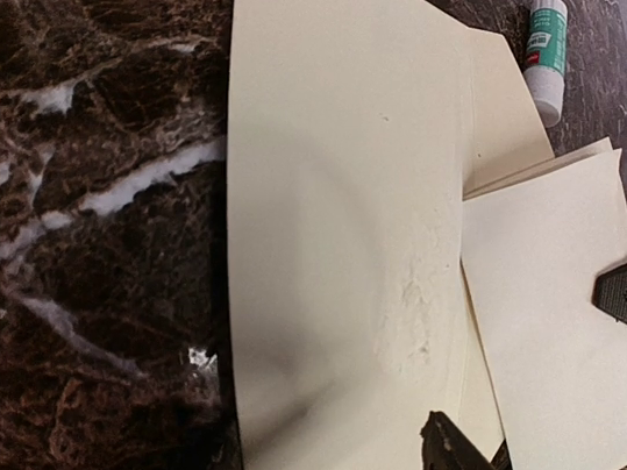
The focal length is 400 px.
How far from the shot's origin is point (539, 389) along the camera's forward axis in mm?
163

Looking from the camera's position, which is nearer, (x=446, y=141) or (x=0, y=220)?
(x=0, y=220)

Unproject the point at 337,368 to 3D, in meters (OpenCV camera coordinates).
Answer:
(0.007, 0.039, 0.112)

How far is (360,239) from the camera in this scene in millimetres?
114

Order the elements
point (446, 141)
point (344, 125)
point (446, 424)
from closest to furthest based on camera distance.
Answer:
point (446, 424) < point (344, 125) < point (446, 141)

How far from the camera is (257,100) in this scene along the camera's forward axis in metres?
0.094

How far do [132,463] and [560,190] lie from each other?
7.08 inches

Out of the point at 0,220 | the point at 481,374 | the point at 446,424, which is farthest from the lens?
the point at 481,374

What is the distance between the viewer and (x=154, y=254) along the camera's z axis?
84 millimetres

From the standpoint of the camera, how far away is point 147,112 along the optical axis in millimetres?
80

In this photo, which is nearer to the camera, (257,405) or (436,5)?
(257,405)

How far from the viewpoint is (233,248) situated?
0.305ft

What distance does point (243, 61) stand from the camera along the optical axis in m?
0.092

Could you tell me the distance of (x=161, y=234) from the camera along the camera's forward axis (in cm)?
8.5

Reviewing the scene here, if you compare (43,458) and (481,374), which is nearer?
(43,458)

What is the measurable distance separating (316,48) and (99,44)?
5.8 cm

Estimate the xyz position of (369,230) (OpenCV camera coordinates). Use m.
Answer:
(0.016, -0.001, 0.116)

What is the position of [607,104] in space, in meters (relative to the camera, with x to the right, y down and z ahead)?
(0.304, -0.133, 0.319)

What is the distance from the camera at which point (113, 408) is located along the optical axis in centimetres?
7.9

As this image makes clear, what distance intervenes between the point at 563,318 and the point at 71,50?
202 millimetres

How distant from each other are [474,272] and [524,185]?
42 mm

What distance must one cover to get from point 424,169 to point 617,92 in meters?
0.426

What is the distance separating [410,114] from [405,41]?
0.027m
